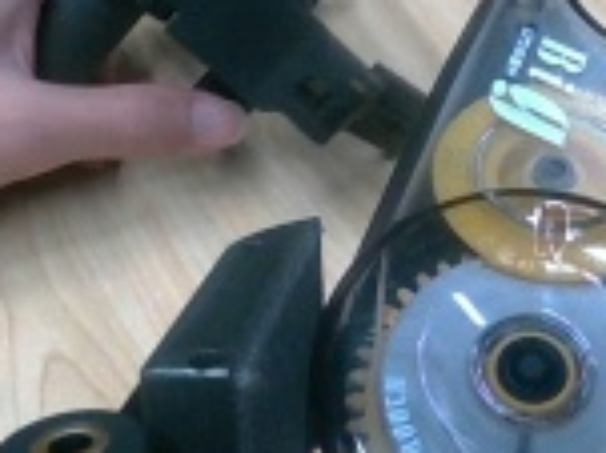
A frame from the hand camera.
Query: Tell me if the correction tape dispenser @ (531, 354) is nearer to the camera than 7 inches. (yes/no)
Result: yes
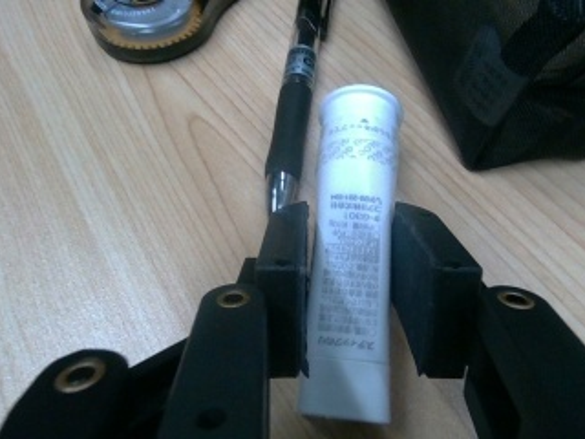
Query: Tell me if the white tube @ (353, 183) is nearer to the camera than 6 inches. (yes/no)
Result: yes
